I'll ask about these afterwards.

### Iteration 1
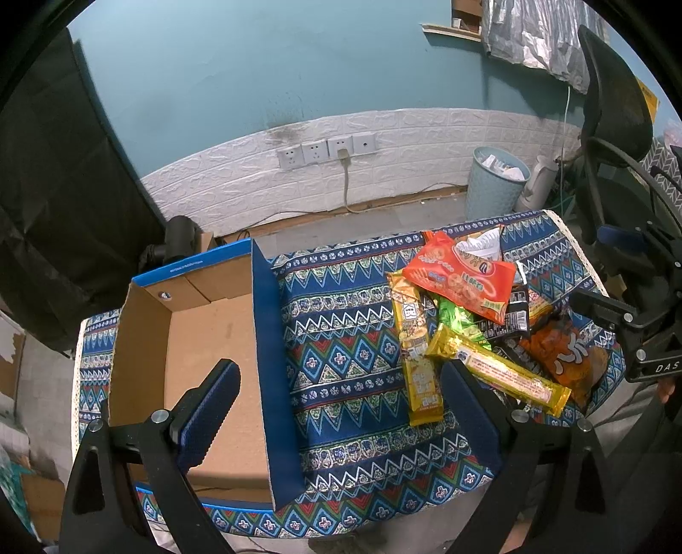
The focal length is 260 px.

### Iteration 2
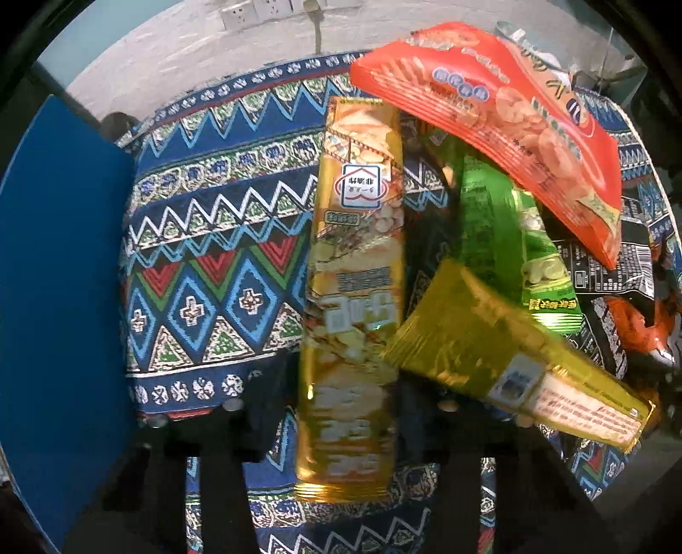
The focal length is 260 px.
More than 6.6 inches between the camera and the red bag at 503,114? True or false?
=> false
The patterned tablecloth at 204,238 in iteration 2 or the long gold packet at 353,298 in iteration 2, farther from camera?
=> the patterned tablecloth
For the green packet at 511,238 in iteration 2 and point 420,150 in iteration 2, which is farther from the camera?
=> point 420,150 in iteration 2
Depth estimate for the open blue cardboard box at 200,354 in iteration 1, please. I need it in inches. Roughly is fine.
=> 14 inches
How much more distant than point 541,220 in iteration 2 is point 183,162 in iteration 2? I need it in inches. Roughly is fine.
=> 2 inches
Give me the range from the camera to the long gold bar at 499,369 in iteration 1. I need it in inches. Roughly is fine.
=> 10 inches
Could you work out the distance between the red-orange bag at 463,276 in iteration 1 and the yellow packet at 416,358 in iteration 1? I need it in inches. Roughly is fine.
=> 5 inches
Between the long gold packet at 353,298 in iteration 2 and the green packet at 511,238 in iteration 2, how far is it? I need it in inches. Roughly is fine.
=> 3 inches
